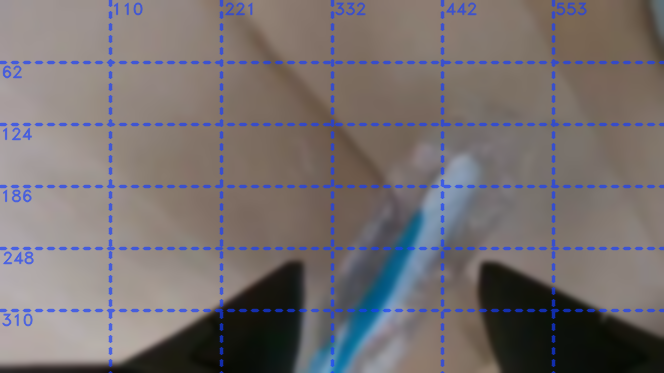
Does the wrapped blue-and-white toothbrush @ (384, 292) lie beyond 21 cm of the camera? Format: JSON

{"value": false}

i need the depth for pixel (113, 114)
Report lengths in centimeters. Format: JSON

{"value_cm": 9.4}

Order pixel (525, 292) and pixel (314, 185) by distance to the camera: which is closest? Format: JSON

{"value": "pixel (525, 292)"}

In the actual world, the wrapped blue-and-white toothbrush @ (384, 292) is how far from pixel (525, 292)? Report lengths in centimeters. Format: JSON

{"value_cm": 3.6}

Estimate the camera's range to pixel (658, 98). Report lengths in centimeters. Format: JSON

{"value_cm": 10.1}

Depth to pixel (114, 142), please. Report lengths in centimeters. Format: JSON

{"value_cm": 9.6}

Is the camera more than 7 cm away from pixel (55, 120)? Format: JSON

{"value": true}

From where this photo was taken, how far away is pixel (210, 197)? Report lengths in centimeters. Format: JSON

{"value_cm": 10.2}

